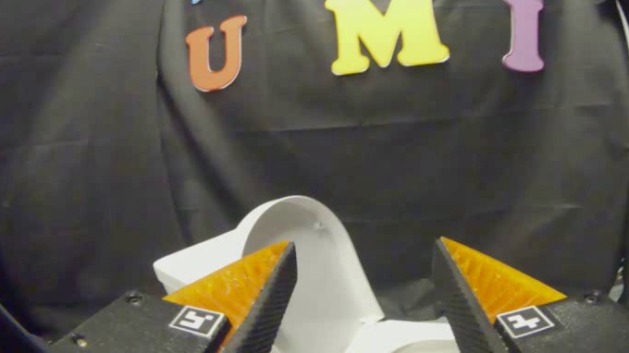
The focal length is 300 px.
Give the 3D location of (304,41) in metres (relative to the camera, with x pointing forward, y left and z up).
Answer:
(0.947, 0.050, 0.538)

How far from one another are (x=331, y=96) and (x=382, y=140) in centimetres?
24.7

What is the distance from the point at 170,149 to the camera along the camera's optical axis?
4.068 feet

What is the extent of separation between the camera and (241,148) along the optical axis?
1176 mm

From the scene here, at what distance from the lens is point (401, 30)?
808mm

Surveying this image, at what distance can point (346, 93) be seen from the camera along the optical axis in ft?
3.144

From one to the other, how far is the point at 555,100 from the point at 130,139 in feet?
5.260

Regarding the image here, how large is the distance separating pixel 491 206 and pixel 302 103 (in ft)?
2.640

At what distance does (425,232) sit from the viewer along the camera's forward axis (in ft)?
3.445

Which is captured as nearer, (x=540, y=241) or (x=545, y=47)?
(x=545, y=47)

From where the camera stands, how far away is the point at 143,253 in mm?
1140

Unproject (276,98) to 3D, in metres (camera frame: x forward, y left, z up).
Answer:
(1.059, 0.148, 0.322)

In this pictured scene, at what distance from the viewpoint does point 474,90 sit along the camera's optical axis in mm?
805

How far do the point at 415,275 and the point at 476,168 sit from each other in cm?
57.3

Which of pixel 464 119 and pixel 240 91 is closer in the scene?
pixel 464 119

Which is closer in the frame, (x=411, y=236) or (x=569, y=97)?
(x=569, y=97)

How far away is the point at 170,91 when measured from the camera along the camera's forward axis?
1158 mm
